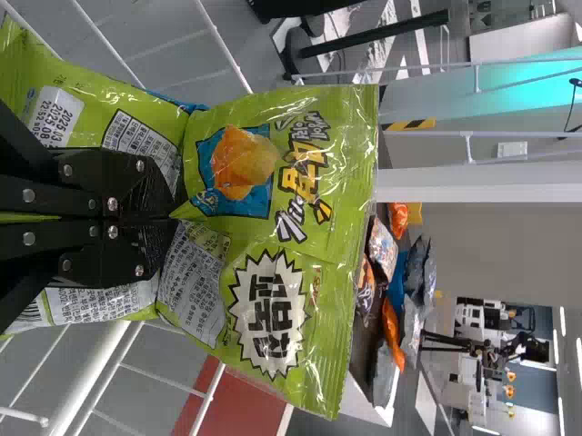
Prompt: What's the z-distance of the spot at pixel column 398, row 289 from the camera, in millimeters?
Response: 1263

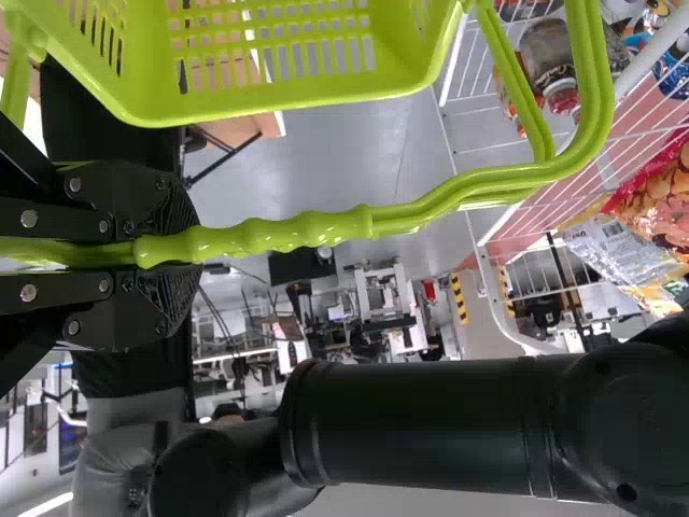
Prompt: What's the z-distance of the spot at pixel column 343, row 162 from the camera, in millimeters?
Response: 2337

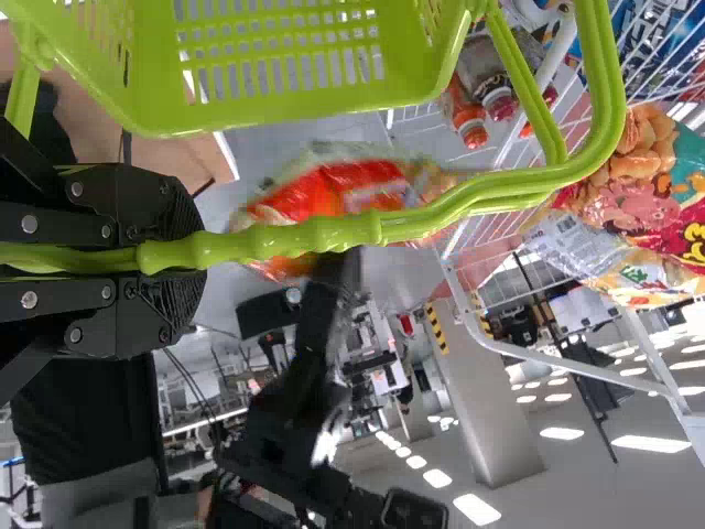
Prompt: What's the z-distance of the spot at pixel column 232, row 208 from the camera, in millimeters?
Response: 2161

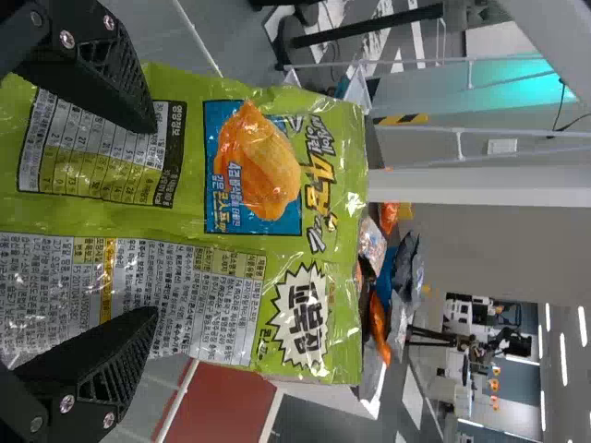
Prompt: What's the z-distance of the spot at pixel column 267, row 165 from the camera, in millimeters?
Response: 167

